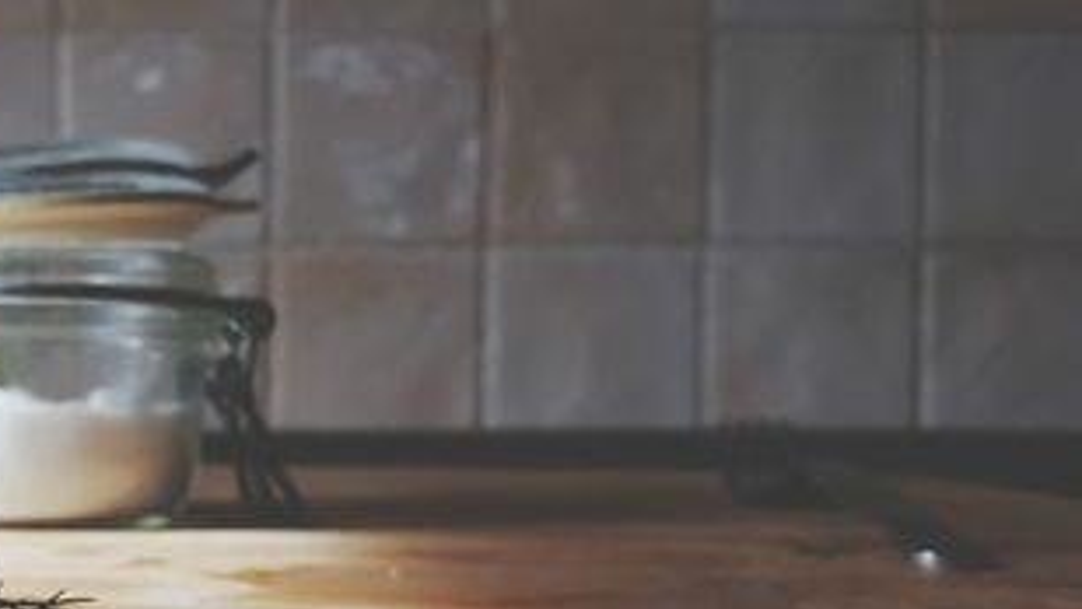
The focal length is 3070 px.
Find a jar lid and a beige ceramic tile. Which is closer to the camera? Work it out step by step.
Jar lid: at (8, 201), depth ~ 95.7 cm
Beige ceramic tile: at (593, 337), depth ~ 136.4 cm
Depths: 95.7 < 136.4
Closer: jar lid
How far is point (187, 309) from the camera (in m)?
0.987
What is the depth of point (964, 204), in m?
1.358
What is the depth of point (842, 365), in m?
1.362
